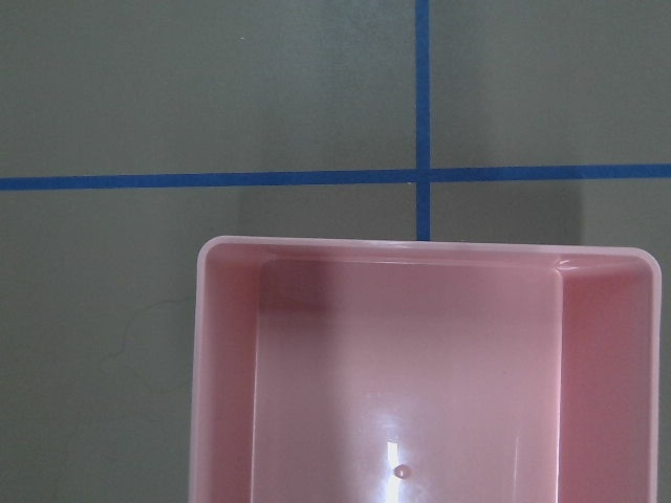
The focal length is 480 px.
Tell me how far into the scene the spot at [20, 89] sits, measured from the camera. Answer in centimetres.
38.9cm

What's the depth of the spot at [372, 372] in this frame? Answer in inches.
14.2in

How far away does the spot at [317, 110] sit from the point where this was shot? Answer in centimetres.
37.0cm

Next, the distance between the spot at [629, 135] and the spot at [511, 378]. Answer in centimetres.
19.7cm

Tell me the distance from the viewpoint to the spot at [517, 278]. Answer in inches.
13.9in

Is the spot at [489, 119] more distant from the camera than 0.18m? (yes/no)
Yes

